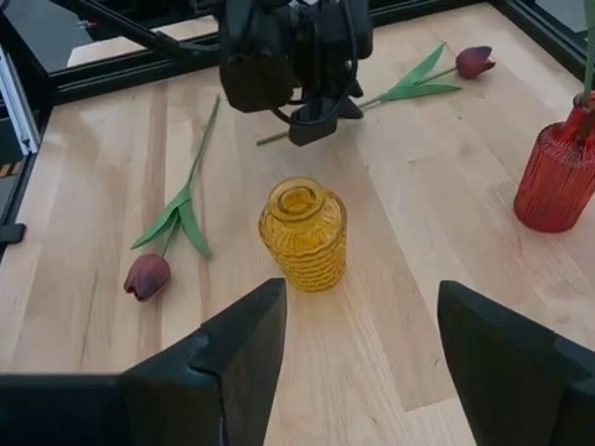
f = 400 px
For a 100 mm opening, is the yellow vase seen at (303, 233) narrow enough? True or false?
true
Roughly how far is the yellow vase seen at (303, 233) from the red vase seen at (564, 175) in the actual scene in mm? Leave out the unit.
216
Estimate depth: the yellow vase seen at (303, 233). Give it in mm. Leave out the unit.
305
